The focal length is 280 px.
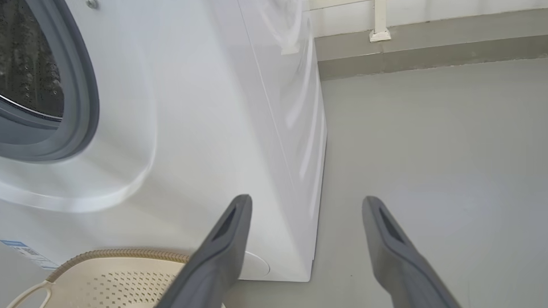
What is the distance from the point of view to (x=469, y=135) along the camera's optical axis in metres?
0.596

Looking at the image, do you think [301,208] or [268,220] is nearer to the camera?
[268,220]

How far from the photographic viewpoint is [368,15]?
37.57 inches

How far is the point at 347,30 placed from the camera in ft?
3.296

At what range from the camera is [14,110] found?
42.5 cm

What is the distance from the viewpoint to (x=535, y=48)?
2.420ft

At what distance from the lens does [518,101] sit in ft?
2.085

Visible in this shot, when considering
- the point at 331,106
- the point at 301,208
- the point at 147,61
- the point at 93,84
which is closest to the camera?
the point at 147,61

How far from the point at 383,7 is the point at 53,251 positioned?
3.416 ft

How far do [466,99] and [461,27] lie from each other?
1.127ft

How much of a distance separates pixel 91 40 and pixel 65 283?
15.53 inches

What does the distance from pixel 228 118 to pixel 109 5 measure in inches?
4.69

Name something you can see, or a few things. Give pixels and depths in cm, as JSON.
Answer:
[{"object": "low grey kerb", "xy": [475, 38], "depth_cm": 78.7}, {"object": "basket", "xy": [76, 307], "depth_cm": 45.2}]

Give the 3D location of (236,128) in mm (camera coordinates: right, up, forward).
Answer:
(-32, 22, 247)

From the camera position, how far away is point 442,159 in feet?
1.867

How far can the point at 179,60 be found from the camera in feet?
0.700

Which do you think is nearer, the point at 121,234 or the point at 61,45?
the point at 61,45

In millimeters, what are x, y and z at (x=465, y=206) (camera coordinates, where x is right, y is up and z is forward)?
(350, -96, 475)
